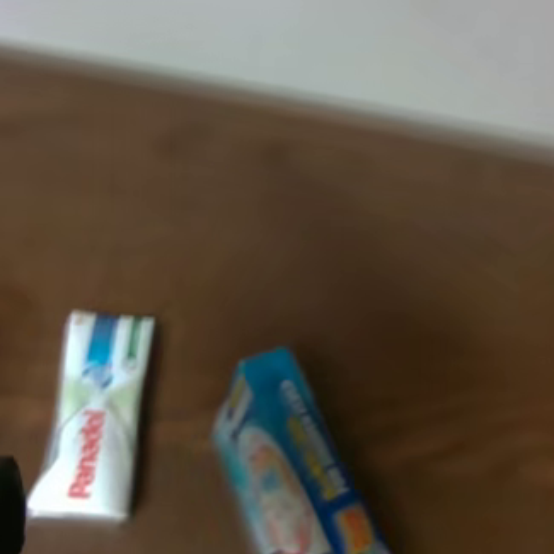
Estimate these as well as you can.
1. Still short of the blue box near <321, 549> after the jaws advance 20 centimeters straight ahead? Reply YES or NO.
NO
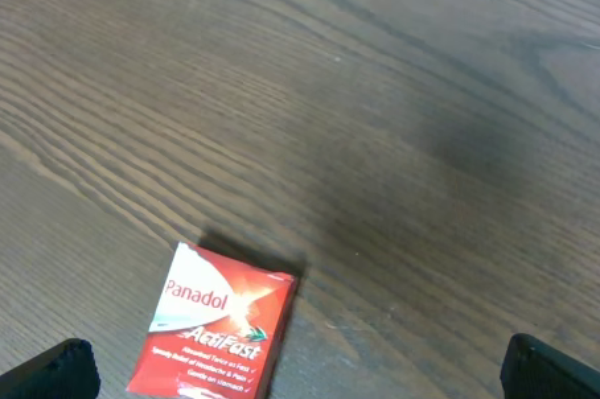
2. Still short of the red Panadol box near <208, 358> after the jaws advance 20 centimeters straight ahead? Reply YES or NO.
NO
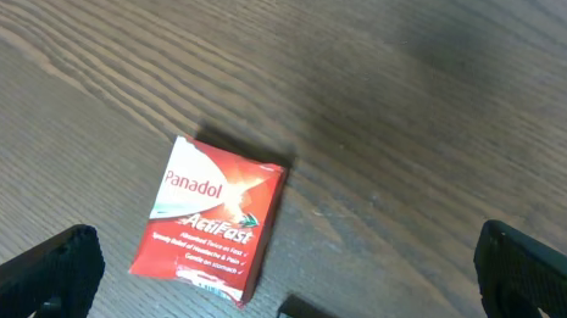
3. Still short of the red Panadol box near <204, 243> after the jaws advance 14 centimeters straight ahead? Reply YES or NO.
NO
